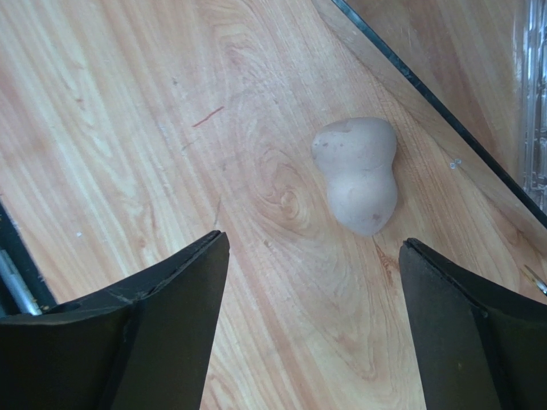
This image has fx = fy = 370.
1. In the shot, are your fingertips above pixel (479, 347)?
Yes.
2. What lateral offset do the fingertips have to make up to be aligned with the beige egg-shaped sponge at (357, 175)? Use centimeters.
I'd say 2.1 cm to the right.
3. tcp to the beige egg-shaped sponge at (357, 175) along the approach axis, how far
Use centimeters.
About 4.0 cm, forward only.
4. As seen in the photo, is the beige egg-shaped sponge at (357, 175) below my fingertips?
No.
